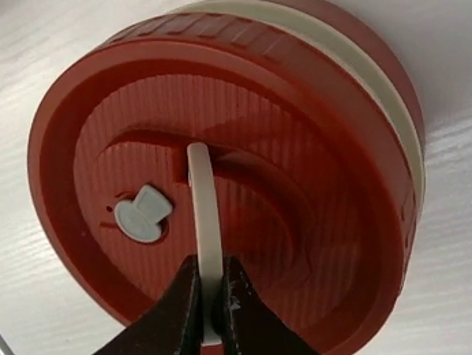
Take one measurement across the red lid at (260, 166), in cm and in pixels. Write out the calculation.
True size ≈ 10.9 cm
Edges: (33, 125), (419, 196)
Apparent size = √((419 − 33)² + (196 − 125)²) = 392 px
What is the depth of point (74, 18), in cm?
22.4
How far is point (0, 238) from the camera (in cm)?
31.1
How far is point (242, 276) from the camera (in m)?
0.125
